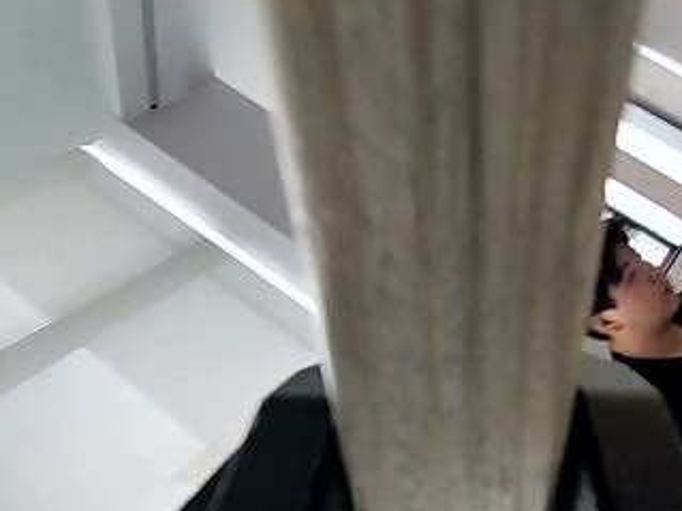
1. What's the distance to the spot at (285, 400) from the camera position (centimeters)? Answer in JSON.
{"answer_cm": 8}
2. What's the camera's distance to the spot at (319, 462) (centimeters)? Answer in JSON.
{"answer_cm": 7}
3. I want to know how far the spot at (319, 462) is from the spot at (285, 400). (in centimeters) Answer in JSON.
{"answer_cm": 1}
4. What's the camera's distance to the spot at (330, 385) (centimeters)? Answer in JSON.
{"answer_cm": 6}
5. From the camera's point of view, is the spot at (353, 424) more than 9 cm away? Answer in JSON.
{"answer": false}
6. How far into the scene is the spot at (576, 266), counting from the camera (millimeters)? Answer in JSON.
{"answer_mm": 56}
